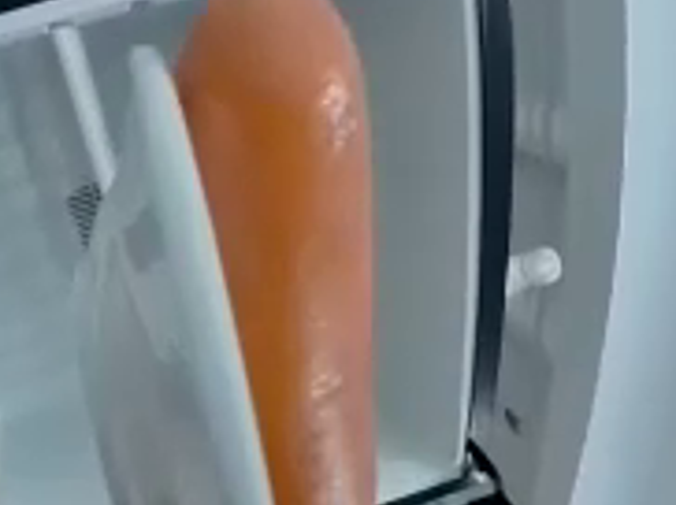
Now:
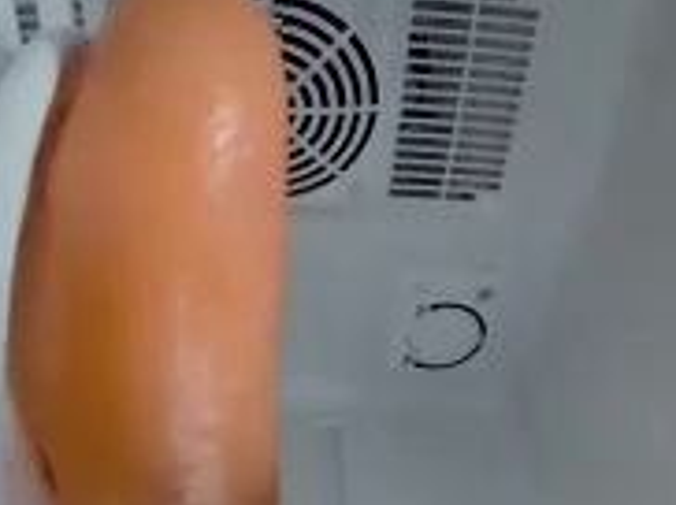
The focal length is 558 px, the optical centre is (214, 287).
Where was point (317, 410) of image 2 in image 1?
hidden
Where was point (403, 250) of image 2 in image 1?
hidden
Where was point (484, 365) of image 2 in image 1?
hidden
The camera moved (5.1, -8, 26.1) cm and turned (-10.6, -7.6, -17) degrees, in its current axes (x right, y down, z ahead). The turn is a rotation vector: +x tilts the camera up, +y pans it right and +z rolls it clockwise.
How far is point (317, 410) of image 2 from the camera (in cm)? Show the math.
In image 1: hidden, so can't triangulate
Depth: about 30.3 cm
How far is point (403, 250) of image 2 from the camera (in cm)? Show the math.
In image 1: hidden, so can't triangulate
Depth: about 24.5 cm
